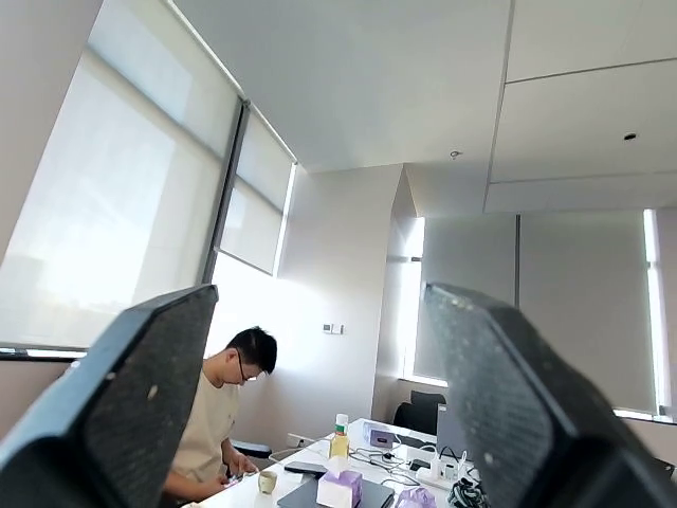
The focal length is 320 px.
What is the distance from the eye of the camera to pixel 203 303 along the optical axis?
93 mm

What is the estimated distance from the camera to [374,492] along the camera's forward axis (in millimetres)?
933

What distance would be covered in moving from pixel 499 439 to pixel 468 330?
22 millimetres

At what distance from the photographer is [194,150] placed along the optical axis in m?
1.997

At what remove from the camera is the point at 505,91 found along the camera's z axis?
1.853m

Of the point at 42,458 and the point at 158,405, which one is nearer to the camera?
the point at 42,458

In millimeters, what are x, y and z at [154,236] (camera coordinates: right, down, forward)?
(-953, -201, 1761)

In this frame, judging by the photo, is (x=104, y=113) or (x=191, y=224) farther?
(x=191, y=224)

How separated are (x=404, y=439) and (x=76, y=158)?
1983mm

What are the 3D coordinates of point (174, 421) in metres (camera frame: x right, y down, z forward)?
(-0.038, 0.036, 0.078)

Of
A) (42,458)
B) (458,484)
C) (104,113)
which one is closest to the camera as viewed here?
(42,458)

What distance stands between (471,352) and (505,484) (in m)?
0.025

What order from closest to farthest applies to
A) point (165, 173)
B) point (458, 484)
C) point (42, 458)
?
point (42, 458) < point (458, 484) < point (165, 173)

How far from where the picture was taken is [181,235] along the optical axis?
191.4 cm

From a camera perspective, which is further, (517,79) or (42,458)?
(517,79)

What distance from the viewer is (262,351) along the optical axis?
1195 mm

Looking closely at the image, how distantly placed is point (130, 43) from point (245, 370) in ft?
5.672

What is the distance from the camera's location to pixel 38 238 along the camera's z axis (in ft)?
4.201

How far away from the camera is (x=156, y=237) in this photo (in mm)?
1767

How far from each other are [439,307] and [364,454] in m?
1.389

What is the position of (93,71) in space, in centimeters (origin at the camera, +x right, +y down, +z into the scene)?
(-107.8, -92.3, 145.7)

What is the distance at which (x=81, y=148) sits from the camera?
1.423m

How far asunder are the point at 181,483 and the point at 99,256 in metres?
1.071
